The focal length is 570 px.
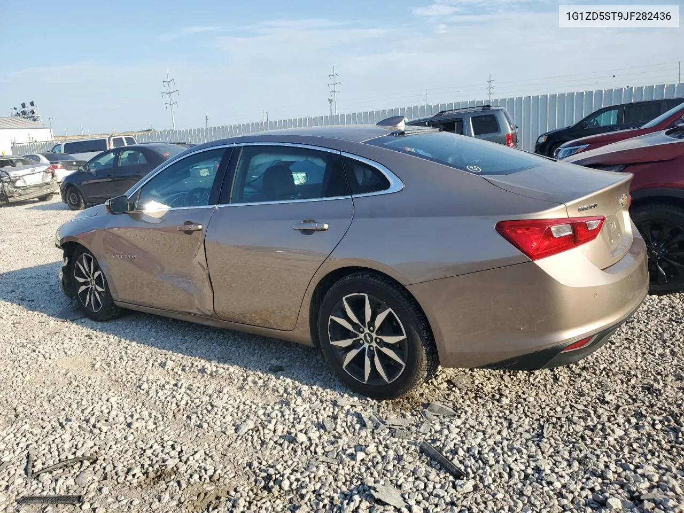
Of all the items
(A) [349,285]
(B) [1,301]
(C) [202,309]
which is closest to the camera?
(A) [349,285]

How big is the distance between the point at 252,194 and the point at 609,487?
2697mm

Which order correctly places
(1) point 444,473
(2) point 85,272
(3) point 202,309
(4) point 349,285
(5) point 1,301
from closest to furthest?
(1) point 444,473, (4) point 349,285, (3) point 202,309, (2) point 85,272, (5) point 1,301

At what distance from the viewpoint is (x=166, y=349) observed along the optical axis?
4.52 m

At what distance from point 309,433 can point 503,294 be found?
1286mm

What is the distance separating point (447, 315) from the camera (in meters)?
3.02

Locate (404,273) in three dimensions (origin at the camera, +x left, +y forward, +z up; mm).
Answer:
(-339, 3074, -94)

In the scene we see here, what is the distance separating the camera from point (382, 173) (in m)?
3.33

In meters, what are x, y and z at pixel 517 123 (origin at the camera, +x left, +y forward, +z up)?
(-6.59, 21.44, 5.02)

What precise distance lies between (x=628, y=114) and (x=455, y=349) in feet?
44.6

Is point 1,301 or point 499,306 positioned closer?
point 499,306

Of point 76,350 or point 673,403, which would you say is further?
point 76,350

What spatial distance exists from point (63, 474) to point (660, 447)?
2.97 meters

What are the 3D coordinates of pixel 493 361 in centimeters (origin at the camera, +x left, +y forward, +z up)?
(-81, 304, -56)

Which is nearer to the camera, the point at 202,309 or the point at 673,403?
the point at 673,403

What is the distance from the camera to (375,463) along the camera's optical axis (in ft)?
9.20

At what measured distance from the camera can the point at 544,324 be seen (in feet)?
9.34

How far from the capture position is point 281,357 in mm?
4191

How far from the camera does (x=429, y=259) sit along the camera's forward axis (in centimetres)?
301

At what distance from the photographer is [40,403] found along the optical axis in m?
3.72

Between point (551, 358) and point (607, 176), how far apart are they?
130cm

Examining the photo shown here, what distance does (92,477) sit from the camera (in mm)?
2846

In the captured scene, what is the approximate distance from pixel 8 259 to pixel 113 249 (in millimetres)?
4733
